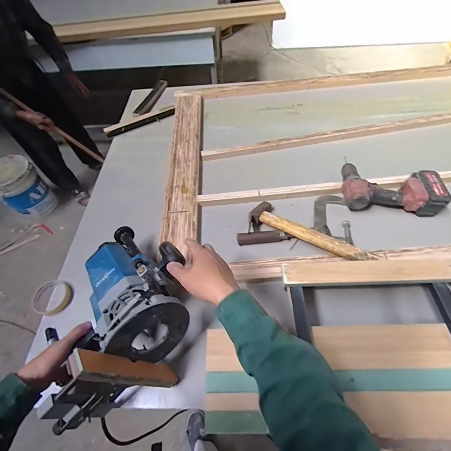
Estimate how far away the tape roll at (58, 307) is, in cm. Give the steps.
Edges: (32, 297), (73, 297)
True span parallel to the image plane ≈ 10.3 cm
Span in the image = 73 − 32 = 41 px
Focal length ≈ 250 px
Distance from the camera = focal length × true span ÷ span in the image = 250 × 10.3 ÷ 41 = 62.8 cm
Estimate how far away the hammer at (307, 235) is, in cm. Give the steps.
Edges: (256, 206), (368, 260)
True span parallel to the image plane ≈ 32.8 cm
Span in the image = √((368 − 256)² + (260 − 206)²) = 124 px
Distance from the camera = focal length × true span ÷ span in the image = 250 × 32.8 ÷ 124 = 66.1 cm
